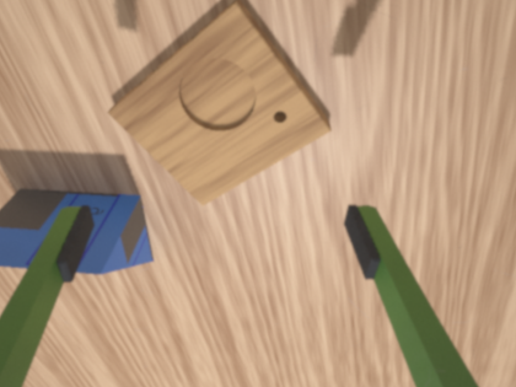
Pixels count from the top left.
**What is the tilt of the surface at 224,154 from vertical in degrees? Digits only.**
90

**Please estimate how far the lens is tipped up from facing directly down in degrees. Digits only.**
38

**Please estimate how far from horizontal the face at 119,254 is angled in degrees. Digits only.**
90

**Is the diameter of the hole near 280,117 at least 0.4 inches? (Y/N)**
N.

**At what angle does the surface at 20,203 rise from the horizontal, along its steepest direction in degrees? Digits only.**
90

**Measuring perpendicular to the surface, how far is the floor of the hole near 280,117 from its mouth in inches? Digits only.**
0.2

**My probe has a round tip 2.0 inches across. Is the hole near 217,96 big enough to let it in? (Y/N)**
N.

